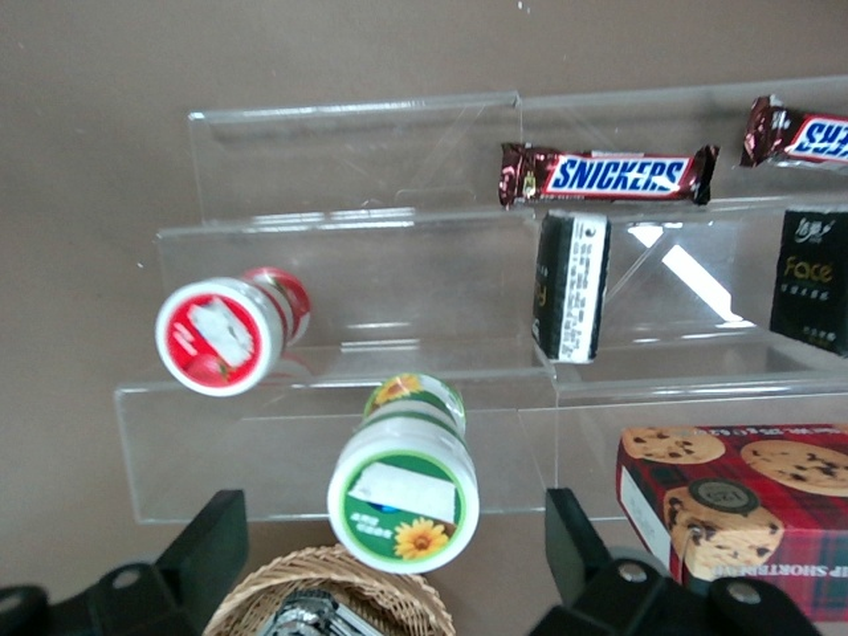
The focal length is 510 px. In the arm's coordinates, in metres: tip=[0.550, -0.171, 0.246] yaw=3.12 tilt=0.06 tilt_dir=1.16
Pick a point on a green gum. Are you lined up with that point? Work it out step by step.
Green gum: at (406, 478)
Where the gripper would land: (404, 457)
Error right in the picture ≈ 0.000 m
Error up in the picture ≈ -0.007 m
Picture right, in the arm's axes = (cos(yaw), sin(yaw)) = (cos(3.12), sin(3.12)) = (-1.000, 0.022)
Picture up, in the arm's axes = (-sin(yaw), cos(yaw)) = (-0.022, -1.000)
Move = error right × picture right + error up × picture up = 0.000 × (-1.000, 0.022) + (-0.007) × (-0.022, -1.000) = (0.000, 0.007) m
Goal = tip + move = (0.550, -0.171) + (0.000, 0.007) = (0.550, -0.164) m
Distance to move = √(0.000² + 0.007²) = 0.007 m
Lined up (within 0.02 m)? 0.007 < 0.02, so yes
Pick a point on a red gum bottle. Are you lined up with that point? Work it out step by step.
Red gum bottle: at (229, 330)
Where the gripper would land: (404, 457)
Error right in the picture ≈ -0.084 m
Error up in the picture ≈ 0.034 m
Picture right, in the arm's axes = (cos(yaw), sin(yaw)) = (cos(3.12), sin(3.12)) = (-1.000, 0.022)
Picture up, in the arm's axes = (-sin(yaw), cos(yaw)) = (-0.022, -1.000)
Move = error right × picture right + error up × picture up = -0.084 × (-1.000, 0.022) + 0.034 × (-0.022, -1.000) = (0.083, -0.036) m
Goal = tip + move = (0.550, -0.171) + (0.083, -0.036) = (0.633, -0.207) m
Distance to move = √(0.083² + (-0.036)²) = 0.090 m
Lined up (within 0.02 m)? 0.090 ≥ 0.02, so no
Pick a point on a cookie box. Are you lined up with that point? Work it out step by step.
Cookie box: at (734, 509)
Where the gripper would land: (404, 457)
Error right in the picture ≈ 0.123 m
Error up in the picture ≈ -0.026 m
Picture right, in the arm's axes = (cos(yaw), sin(yaw)) = (cos(3.12), sin(3.12)) = (-1.000, 0.022)
Picture up, in the arm's axes = (-sin(yaw), cos(yaw)) = (-0.022, -1.000)
Move = error right × picture right + error up × picture up = 0.123 × (-1.000, 0.022) + (-0.026) × (-0.022, -1.000) = (-0.122, 0.029) m
Goal = tip + move = (0.550, -0.171) + (-0.122, 0.029) = (0.428, -0.142) m
Distance to move = √((-0.122)² + 0.029²) = 0.125 m
Lined up (within 0.02 m)? 0.125 ≥ 0.02, so no
